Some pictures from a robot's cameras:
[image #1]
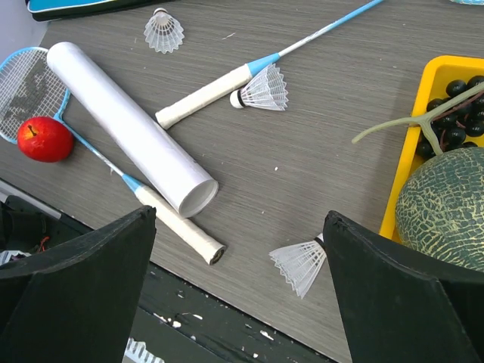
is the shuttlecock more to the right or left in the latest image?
Left
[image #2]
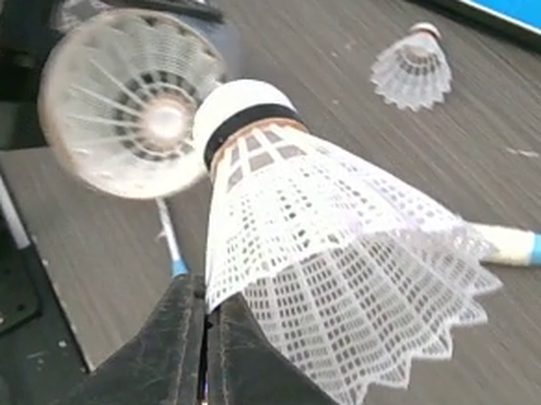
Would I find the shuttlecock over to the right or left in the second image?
Right
